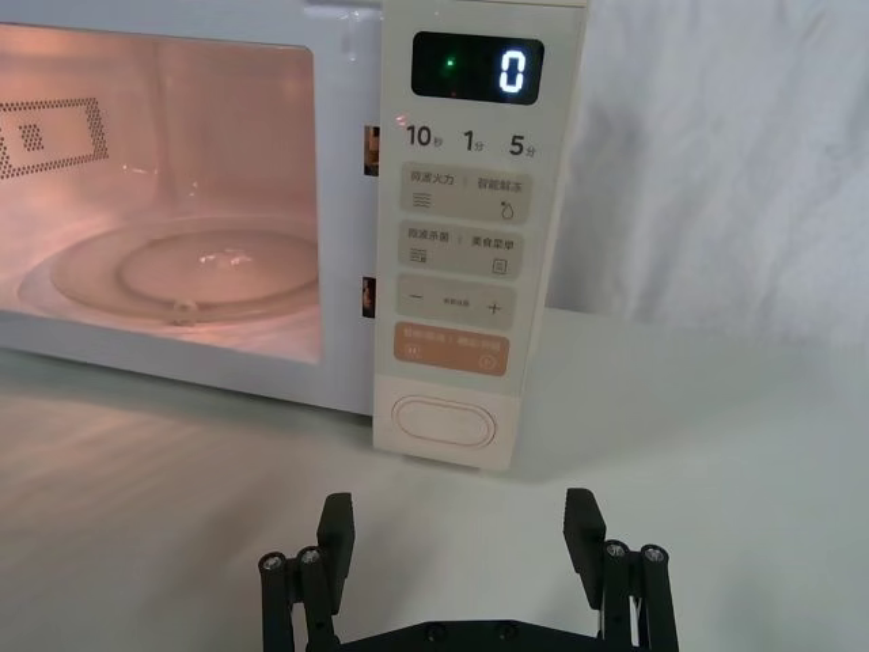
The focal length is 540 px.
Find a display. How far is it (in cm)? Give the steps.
Pixel: (463, 67)
Edges: (413, 63), (539, 72)
Apparent size = sqrt((539 - 413)^2 + (72 - 63)^2) = 126 px
Actual size: about 5.1 cm
Distance = focal length * actual size / apparent size = 540 * 5.1 / 126 = 21.9 cm
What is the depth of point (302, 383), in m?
0.335
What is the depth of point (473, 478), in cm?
31.6
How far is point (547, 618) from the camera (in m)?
0.241
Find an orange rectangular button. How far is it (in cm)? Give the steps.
Pixel: (424, 345)
Edges: (394, 340), (507, 357)
Apparent size = sqrt((507 - 394)^2 + (357 - 340)^2) = 114 px
Actual size: about 5.8 cm
Distance = focal length * actual size / apparent size = 540 * 5.8 / 114 = 27.5 cm
